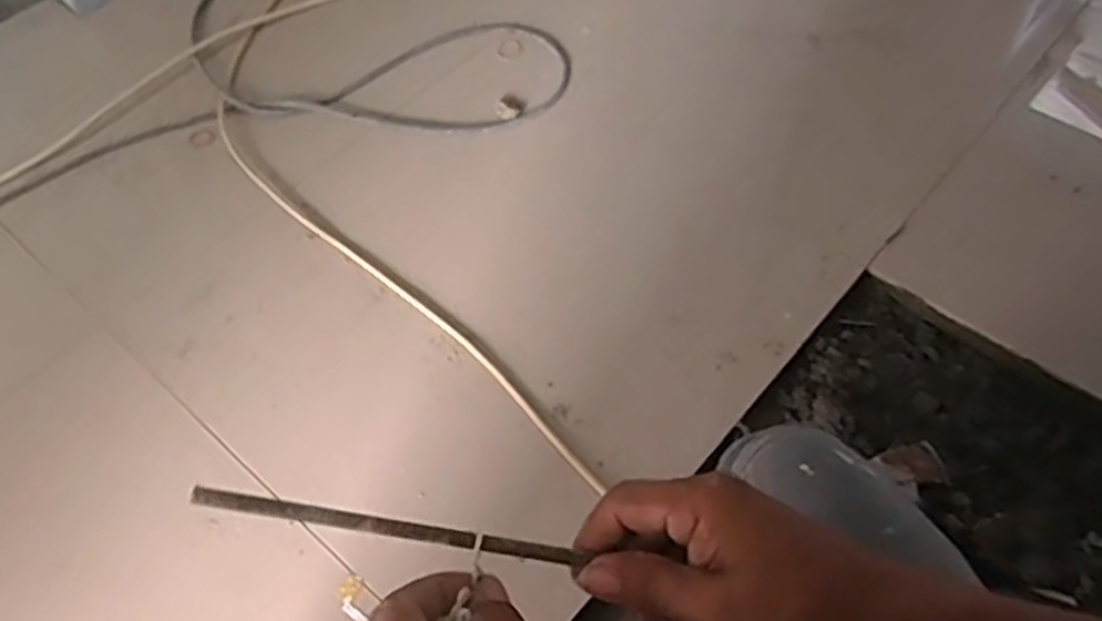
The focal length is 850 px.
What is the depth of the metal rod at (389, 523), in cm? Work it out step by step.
Edge pixels: (190, 493), (589, 560)
Physical size ≈ 17.3 cm
Apparent size = √((589 − 190)² + (560 − 493)²) = 405 px
Depth = focal length × physical size / apparent size = 850 × 17.3 / 405 = 36.3 cm
